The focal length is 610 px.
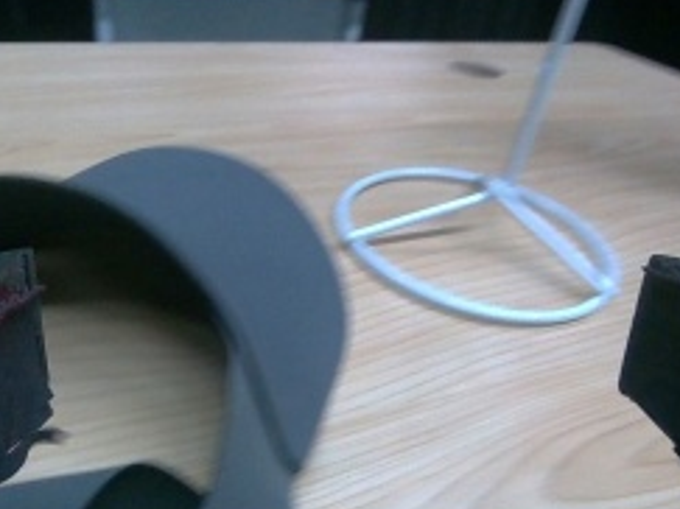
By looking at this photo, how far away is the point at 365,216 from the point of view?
0.320 meters

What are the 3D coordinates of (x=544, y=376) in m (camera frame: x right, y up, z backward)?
(0.077, -0.046, -0.240)

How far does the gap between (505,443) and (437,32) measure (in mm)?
2597

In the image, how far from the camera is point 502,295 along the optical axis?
280mm

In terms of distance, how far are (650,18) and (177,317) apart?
1697 mm

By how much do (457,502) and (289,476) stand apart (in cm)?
5.2

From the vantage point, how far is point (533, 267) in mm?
304

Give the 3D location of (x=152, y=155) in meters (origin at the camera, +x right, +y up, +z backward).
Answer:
(-0.084, 0.044, -0.263)

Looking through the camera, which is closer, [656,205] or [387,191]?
[387,191]

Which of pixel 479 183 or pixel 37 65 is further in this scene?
pixel 37 65

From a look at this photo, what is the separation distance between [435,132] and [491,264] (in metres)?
0.161

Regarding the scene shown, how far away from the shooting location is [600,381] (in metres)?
0.243

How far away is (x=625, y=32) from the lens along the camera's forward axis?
1.583 meters

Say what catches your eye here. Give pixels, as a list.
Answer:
- visor (244, 241)

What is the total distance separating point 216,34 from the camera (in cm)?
176.7

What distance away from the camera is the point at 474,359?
24.1 cm

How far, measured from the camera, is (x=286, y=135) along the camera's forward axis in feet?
1.287

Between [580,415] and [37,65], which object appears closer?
[580,415]
